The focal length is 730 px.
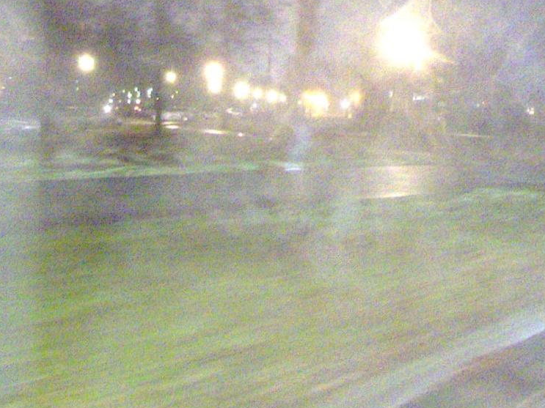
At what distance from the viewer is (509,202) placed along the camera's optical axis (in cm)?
1199

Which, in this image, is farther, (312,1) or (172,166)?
(312,1)

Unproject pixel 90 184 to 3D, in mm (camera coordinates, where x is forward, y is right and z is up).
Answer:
(11492, -2920, 280)

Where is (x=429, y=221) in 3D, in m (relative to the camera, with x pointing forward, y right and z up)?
(9.80, 2.00, -0.20)

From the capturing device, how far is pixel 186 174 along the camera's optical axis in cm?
1371

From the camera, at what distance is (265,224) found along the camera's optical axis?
28.2 feet

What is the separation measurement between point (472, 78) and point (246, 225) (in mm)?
58872

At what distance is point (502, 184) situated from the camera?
14.2 m

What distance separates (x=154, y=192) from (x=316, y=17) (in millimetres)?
10983

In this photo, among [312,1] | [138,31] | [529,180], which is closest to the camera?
[529,180]

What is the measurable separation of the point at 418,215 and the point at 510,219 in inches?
50.3

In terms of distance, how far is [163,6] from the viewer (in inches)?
1084

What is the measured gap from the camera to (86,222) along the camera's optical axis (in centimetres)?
842

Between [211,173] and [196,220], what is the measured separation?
17.9ft

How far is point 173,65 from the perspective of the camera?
26.4 meters

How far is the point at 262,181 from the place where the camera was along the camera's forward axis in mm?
13153

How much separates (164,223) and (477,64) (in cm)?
5974

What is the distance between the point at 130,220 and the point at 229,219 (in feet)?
4.03

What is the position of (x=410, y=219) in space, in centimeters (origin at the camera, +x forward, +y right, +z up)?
(1010, 182, -18)

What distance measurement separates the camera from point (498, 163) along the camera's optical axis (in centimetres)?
1990

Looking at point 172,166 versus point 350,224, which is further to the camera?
point 172,166

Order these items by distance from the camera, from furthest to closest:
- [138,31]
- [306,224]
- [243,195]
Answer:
[138,31] > [243,195] > [306,224]

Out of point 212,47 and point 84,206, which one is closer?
point 84,206
